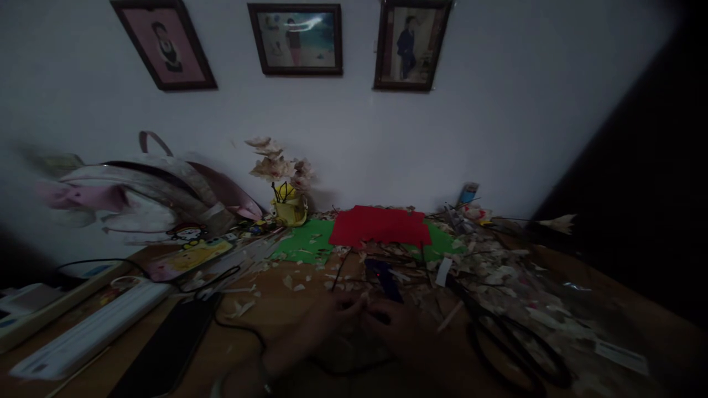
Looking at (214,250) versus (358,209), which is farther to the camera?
(358,209)

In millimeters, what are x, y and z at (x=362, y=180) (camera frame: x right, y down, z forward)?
(33, -83, 660)

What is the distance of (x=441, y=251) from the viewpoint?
468mm

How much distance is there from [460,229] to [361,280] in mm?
424

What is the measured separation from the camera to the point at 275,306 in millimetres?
323

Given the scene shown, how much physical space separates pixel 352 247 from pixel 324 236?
0.333 feet

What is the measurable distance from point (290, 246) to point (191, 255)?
23.3cm

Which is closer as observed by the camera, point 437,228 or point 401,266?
point 401,266

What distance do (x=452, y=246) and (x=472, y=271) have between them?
3.69 inches

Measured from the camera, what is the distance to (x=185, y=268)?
39.7 centimetres

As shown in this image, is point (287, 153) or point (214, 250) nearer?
point (214, 250)

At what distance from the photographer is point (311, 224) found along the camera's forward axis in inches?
23.42

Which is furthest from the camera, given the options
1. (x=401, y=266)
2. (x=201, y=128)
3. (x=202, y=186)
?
(x=201, y=128)

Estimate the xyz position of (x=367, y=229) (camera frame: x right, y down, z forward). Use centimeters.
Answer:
(4.4, 13.3, 54.1)

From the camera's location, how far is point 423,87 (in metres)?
0.467

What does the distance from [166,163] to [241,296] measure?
1.479 feet

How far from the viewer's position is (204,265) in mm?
415

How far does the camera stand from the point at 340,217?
0.577m

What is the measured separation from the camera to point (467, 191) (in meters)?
0.623

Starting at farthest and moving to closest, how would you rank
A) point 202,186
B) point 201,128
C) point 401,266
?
point 201,128 > point 202,186 > point 401,266

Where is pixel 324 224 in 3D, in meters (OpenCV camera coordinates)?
(-0.102, 0.125, 0.594)

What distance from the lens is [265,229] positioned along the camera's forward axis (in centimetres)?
54.6

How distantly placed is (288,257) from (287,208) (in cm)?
19.4
